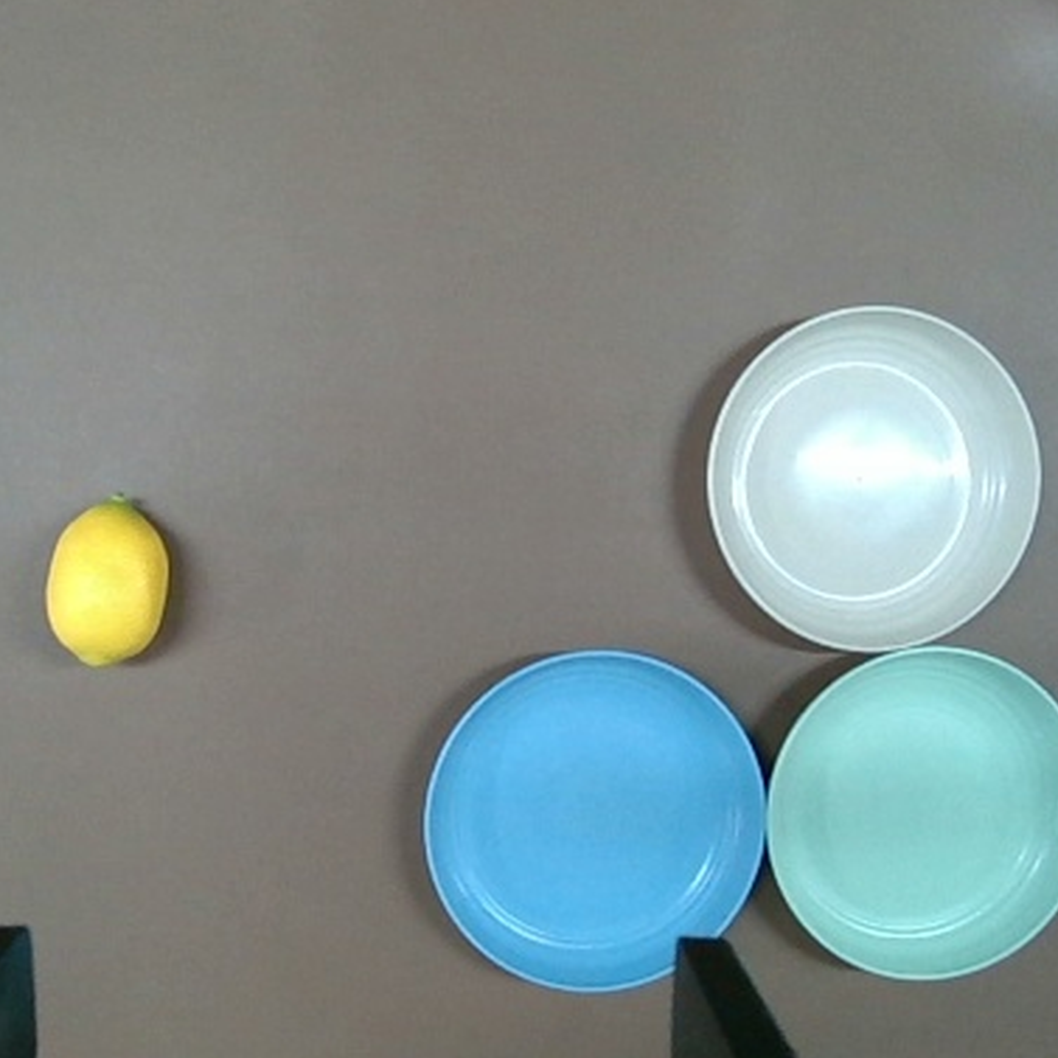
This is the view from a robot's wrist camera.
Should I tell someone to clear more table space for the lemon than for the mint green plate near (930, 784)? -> No
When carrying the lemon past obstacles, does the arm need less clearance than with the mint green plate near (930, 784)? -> Yes
